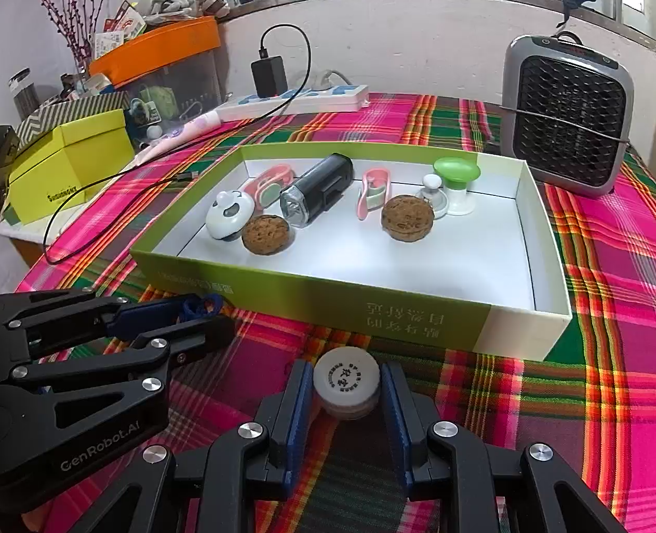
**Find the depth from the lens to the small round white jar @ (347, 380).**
117 millimeters, roughly.

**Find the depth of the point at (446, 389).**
124 millimeters, roughly.

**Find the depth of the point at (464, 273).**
169 millimeters, roughly.

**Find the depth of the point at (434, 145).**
298 millimeters, roughly.

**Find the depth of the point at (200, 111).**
571 millimeters, roughly.

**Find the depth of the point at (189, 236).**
227 millimeters, roughly.

